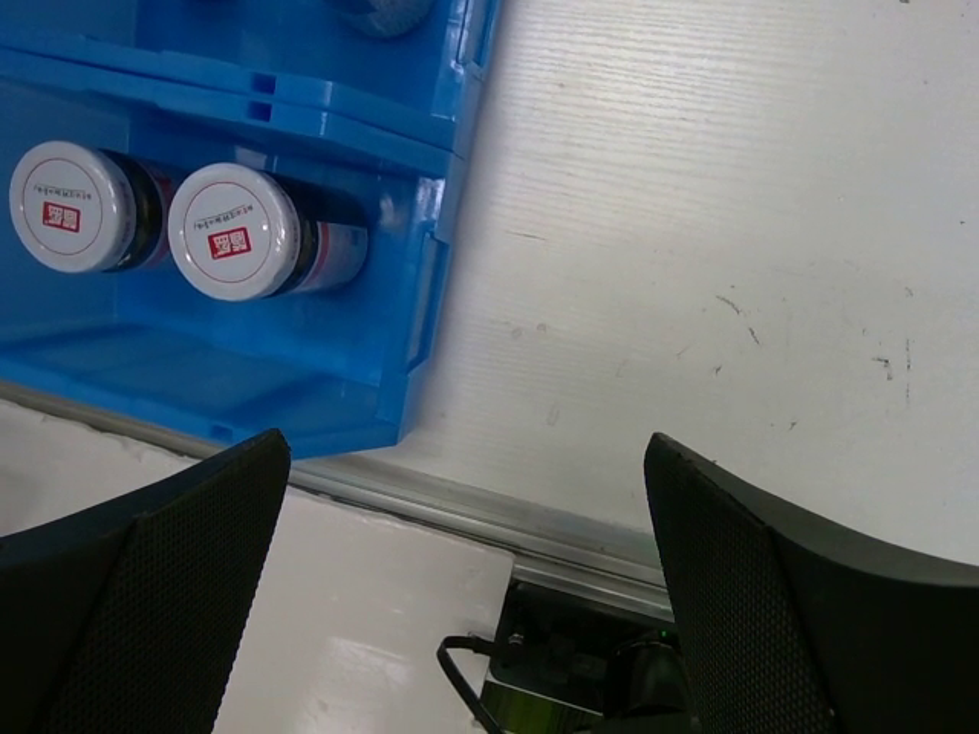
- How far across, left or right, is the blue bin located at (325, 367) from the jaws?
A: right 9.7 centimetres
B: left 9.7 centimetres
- B
